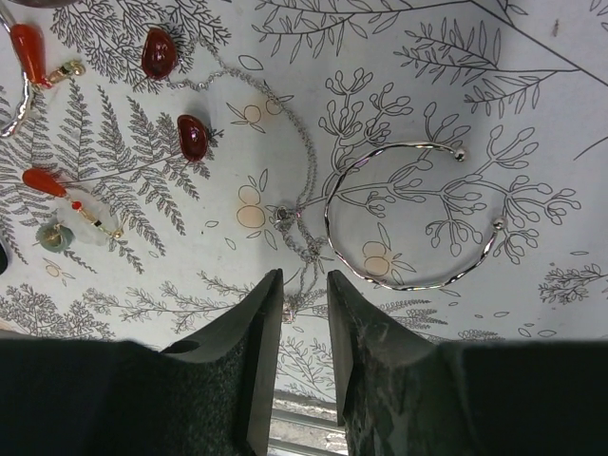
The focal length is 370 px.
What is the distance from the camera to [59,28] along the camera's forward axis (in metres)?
0.139

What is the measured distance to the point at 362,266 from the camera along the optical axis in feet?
0.529

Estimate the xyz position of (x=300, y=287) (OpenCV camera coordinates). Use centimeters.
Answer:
(-0.3, 2.6, 17.3)

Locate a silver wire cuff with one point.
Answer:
(413, 214)

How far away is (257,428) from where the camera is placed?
0.288 feet

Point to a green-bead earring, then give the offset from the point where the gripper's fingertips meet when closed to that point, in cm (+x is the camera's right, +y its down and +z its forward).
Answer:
(56, 235), offset (-12.2, -1.7, 3.0)

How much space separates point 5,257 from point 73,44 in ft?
0.418

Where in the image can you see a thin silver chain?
(309, 190)

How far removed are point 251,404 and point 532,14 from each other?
0.132 metres

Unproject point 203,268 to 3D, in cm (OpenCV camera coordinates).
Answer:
(-5.0, 1.7, 17.9)

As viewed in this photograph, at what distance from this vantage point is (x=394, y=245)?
153 millimetres

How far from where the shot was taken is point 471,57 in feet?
0.386

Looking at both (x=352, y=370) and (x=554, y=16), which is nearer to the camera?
(x=352, y=370)

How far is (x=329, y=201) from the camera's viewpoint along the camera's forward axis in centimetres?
14.8

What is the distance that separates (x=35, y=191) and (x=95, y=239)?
0.122ft

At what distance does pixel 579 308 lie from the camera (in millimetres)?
150

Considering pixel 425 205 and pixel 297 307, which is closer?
pixel 425 205

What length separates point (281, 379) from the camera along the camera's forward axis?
0.673ft

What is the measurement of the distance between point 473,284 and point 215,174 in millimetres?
117

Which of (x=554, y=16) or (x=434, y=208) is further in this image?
(x=434, y=208)
